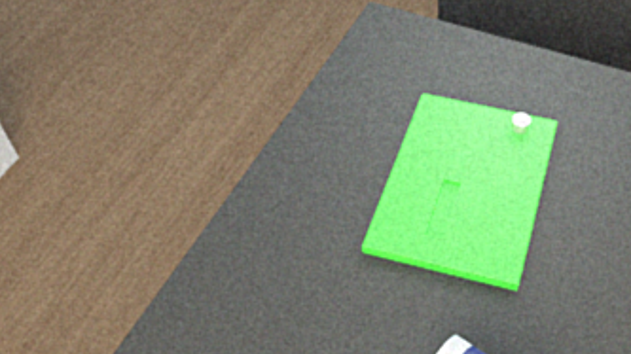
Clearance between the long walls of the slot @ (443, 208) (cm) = 1.8
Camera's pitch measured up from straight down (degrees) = 40
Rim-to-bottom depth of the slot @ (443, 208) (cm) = 0.5
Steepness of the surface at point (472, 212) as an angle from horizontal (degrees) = 0
